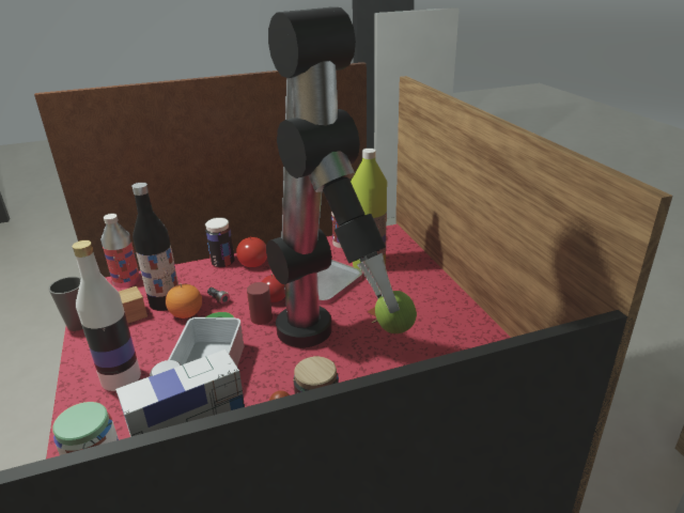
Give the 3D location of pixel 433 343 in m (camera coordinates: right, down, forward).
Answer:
(0.193, 0.184, 1.162)

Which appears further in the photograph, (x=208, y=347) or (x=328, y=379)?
(x=208, y=347)

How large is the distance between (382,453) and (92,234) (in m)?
1.244

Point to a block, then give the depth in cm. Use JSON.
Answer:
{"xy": [133, 305], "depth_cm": 123.8}

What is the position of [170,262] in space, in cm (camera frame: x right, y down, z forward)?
(-39.1, 1.3, 125.6)

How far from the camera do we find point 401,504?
879 mm

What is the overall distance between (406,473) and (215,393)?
318 millimetres

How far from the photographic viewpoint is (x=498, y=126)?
1074mm

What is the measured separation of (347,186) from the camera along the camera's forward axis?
2.851 ft

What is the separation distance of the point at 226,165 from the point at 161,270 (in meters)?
0.566

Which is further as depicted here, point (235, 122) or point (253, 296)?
point (235, 122)

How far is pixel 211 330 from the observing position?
3.823ft

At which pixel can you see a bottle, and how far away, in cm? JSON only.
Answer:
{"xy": [104, 323], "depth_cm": 98.7}

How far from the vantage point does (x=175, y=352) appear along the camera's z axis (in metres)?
1.068

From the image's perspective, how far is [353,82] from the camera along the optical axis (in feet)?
5.651

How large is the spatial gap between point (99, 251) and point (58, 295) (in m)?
0.561

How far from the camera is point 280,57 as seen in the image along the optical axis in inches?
32.82

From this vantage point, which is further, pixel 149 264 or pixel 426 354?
pixel 149 264

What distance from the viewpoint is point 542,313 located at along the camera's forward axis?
1.052 metres
